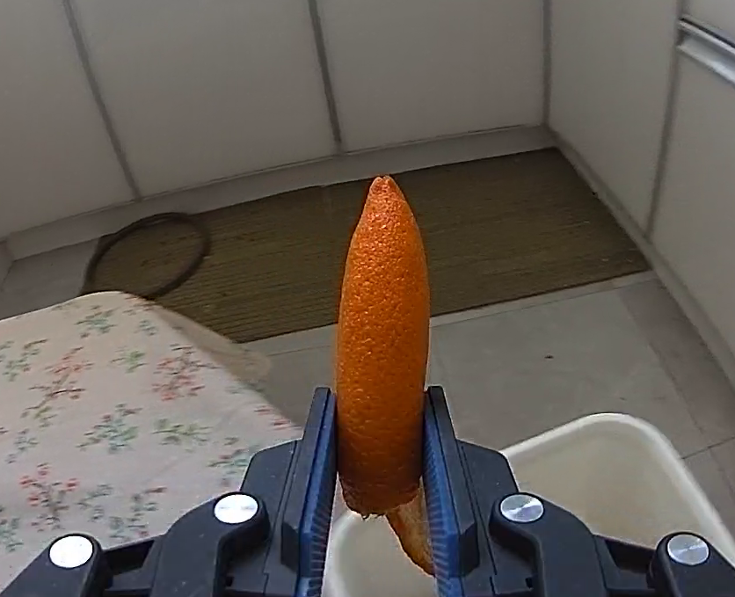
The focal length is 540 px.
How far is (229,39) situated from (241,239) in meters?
0.364

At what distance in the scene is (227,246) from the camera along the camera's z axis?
3.193ft

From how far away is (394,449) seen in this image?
10.8 centimetres

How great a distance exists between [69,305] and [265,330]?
0.356 m

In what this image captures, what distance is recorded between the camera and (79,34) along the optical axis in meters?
0.741

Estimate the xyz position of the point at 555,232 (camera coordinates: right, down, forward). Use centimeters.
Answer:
(31.5, -10.9, 86.9)

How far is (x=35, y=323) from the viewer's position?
1.534 feet

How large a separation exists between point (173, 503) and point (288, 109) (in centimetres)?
74.1

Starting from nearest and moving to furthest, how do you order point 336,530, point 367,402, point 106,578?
point 106,578 < point 367,402 < point 336,530

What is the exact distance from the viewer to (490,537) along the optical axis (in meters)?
0.077

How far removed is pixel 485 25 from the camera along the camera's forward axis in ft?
2.739

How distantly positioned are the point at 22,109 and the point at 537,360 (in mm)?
968

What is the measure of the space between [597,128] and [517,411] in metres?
0.464

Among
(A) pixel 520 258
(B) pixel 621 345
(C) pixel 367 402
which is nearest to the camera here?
(C) pixel 367 402

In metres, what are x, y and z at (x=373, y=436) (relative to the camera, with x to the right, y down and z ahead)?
(0.001, 0.028, 0.108)

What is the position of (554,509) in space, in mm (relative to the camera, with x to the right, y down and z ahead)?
(30, 34, 79)

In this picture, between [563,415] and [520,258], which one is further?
[520,258]

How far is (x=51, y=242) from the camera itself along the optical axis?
1.045 m

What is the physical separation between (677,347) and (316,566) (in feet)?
2.406

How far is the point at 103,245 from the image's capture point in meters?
1.035

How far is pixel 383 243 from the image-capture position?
11.8cm

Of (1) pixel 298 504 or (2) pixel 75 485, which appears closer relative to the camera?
(1) pixel 298 504

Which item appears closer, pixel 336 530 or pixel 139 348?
pixel 336 530
